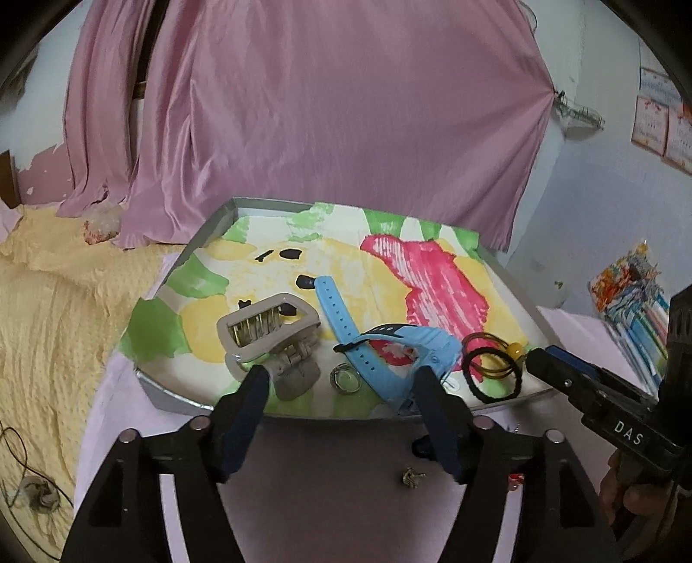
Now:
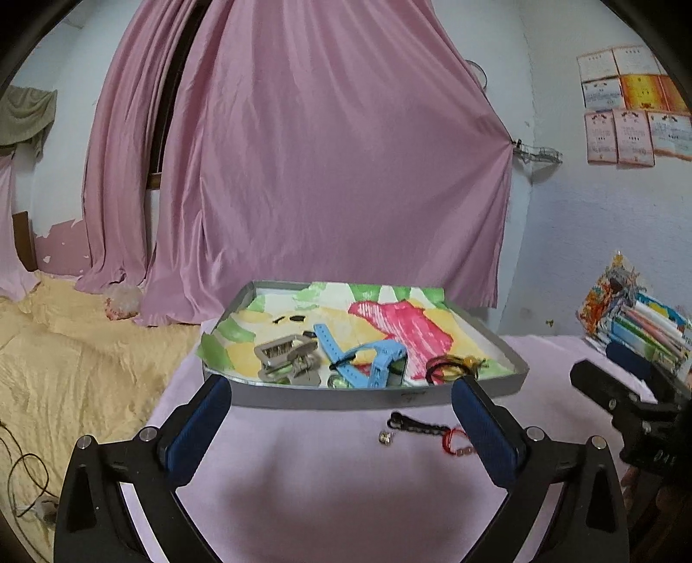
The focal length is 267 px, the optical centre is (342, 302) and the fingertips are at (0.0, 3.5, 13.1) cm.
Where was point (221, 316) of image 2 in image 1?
[179, 257]
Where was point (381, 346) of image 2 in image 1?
[428, 346]
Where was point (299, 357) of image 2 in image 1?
[288, 345]
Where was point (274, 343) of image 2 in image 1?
[250, 310]
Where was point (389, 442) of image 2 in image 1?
[418, 484]
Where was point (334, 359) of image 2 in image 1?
[344, 338]
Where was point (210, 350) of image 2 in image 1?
[150, 329]
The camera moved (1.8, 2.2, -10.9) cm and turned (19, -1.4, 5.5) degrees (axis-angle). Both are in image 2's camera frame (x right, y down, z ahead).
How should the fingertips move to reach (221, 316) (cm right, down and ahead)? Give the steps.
Match in image 1: (179, 257)
Lens distortion: too large to triangulate
Estimated depth ≈ 28.5 cm
Right of the camera ≈ -13.9 cm
Down from the camera ≈ 1.7 cm
Offset = (right, down, depth) - fingertips = (-13.9, 1.7, 28.5) - (0.0, 3.5, 13.1) = (-13.9, -1.8, 15.4) cm
Between the fingers? no
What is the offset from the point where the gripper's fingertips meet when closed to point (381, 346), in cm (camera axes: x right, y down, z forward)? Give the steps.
Match in image 1: (428, 346)
Lens distortion: small
Without the rotation = (428, 346) rotated by (-19, 1.4, -5.5) degrees = (455, 436)
Disparity in y = 436 - 346 = 90 px
Pixels from centre = 436 - 302 = 134 px
Depth = (focal length × move down - pixels from centre × move ahead) / disparity = (267 × 2.2 - 134 × (-10.9)) / 90 = (587.4 - (-1460.6)) / 90 = 2048 / 90 = 22.8 cm
Right of the camera ≈ 3.4 cm
Down from the camera ≈ 3.9 cm
Offset = (right, down, depth) - fingertips = (3.4, 3.9, 22.8) - (0.0, 3.5, 13.1) = (3.4, 0.4, 9.7) cm
Between the fingers? no
